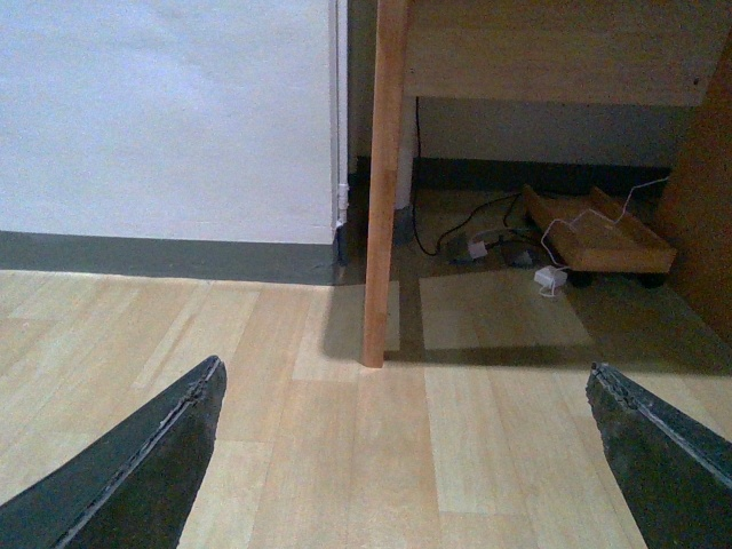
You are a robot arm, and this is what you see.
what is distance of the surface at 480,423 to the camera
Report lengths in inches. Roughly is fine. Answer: 30 in
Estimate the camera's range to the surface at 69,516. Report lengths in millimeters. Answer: 59 mm
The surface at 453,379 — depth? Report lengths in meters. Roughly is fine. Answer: 0.85 m
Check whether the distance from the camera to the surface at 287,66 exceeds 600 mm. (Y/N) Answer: Y
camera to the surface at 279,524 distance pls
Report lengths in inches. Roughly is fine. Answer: 24 in
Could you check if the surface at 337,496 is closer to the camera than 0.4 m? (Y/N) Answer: N
